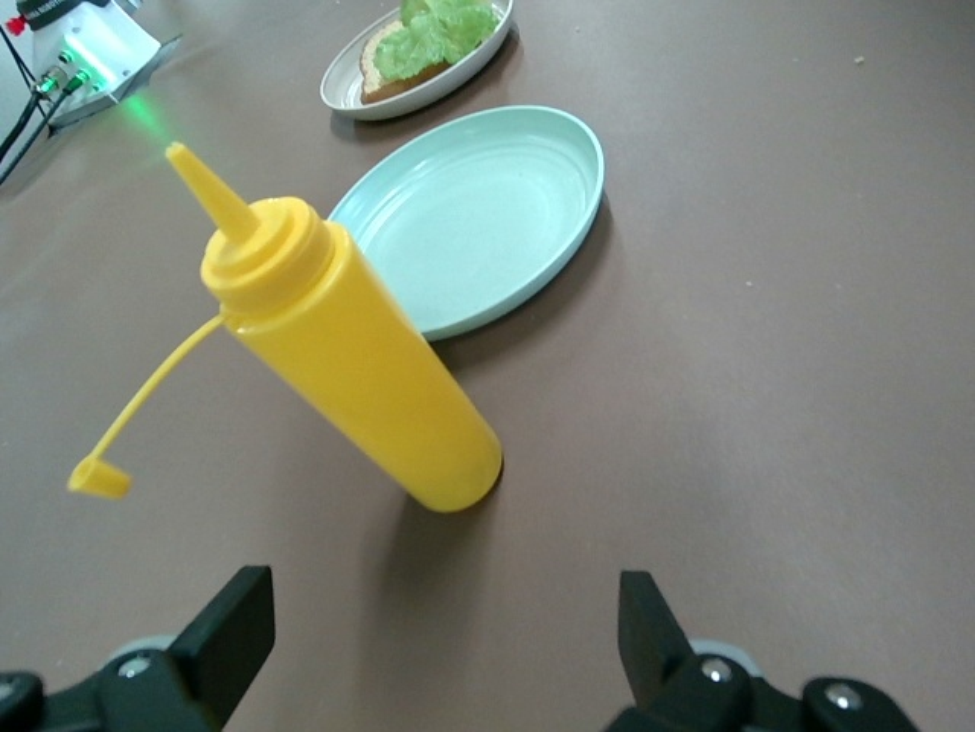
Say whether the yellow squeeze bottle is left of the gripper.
Yes.

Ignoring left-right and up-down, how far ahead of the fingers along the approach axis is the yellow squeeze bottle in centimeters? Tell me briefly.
Approximately 0.8cm.

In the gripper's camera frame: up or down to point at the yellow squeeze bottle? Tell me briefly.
Up.

